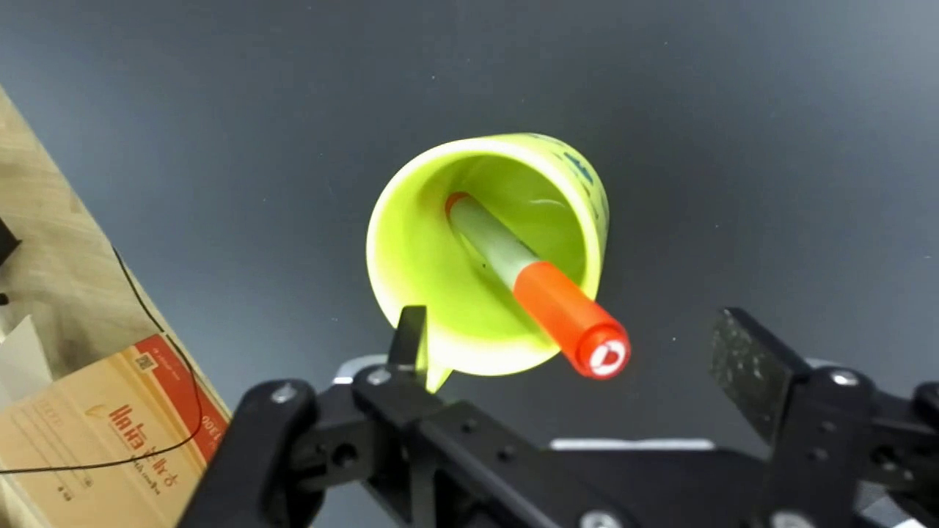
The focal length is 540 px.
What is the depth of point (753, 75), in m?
0.234
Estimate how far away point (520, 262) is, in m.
0.194
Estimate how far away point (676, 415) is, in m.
0.285
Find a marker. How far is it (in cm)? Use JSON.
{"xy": [585, 331], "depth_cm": 15.4}
